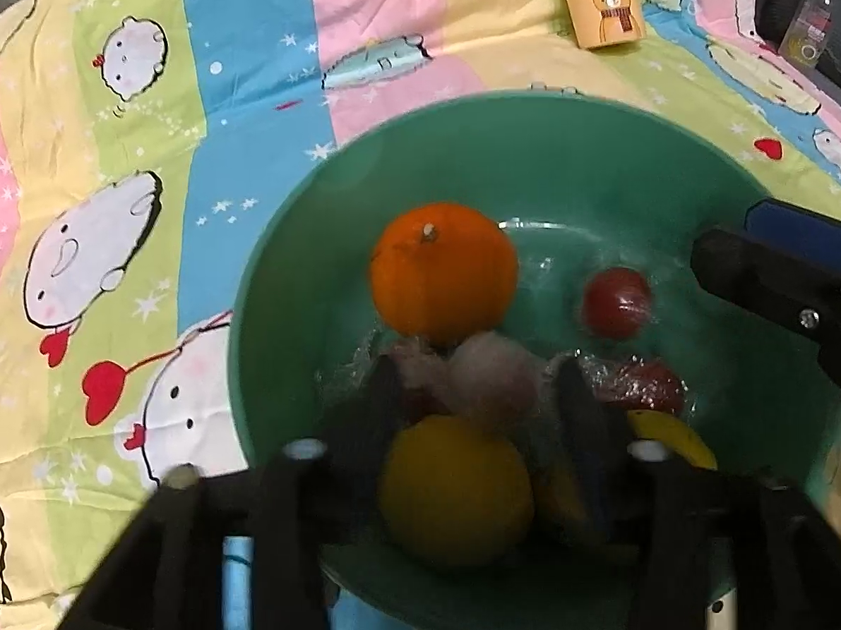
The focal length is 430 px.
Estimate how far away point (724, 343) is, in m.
0.170
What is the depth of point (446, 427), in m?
0.133
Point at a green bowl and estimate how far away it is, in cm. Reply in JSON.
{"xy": [589, 184], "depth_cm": 20.6}
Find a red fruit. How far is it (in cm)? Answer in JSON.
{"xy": [616, 295], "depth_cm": 15.4}
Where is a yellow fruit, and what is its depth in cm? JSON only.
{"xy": [455, 489], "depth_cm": 11.6}
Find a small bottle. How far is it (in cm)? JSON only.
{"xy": [605, 5], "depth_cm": 32.7}
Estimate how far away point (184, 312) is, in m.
0.202
